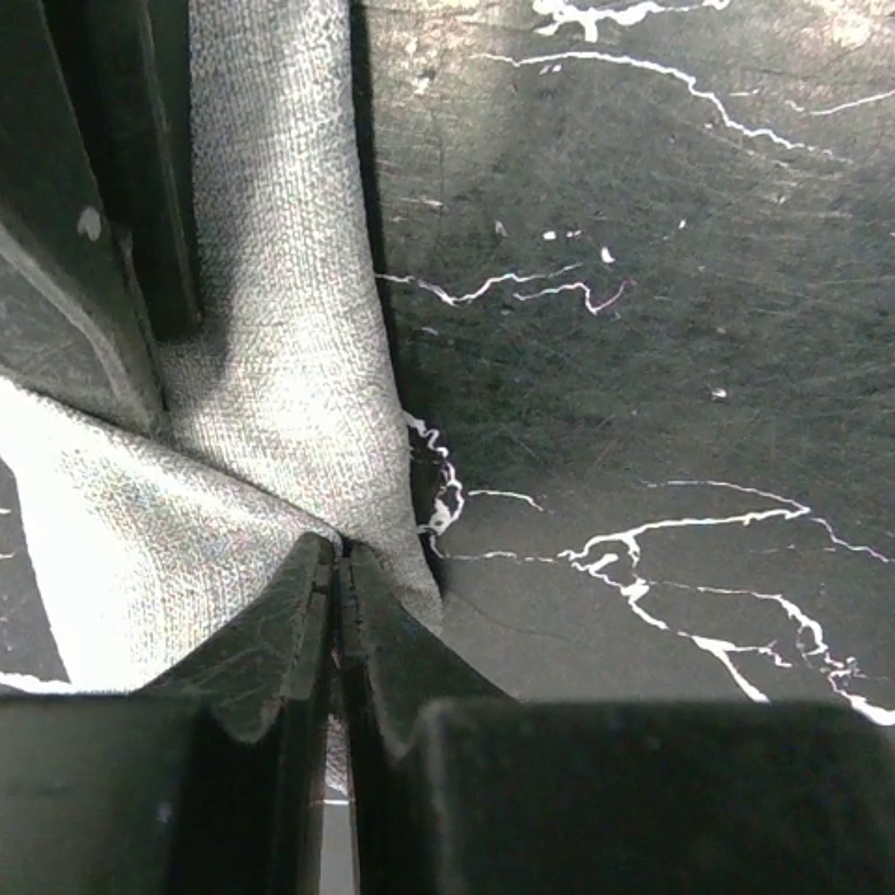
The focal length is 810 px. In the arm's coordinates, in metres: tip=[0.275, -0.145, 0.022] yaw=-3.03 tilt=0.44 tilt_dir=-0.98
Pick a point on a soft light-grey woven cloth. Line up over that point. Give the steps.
Soft light-grey woven cloth: pixel (166, 523)
Spot straight below the gripper: (345, 522)
Gap right in the image: about -0.031 m
Gap up in the image: about 0.004 m
Image right, in the arm's axes = (cos(yaw), sin(yaw)) = (cos(-3.03), sin(-3.03)) = (-0.994, -0.111)
Image up, in the arm's axes = (-sin(yaw), cos(yaw)) = (0.111, -0.994)
Move = gap right * image right + gap up * image up = -0.031 * (-0.994, -0.111) + 0.004 * (0.111, -0.994) = (0.031, -0.001) m
Target = tip + move = (0.275, -0.145) + (0.031, -0.001) = (0.306, -0.146) m
Distance to move = sqrt(0.031^2 + (-0.001)^2) = 0.031 m
Lined up before moving (within 0.02 m)? 0.031 >= 0.02, so no
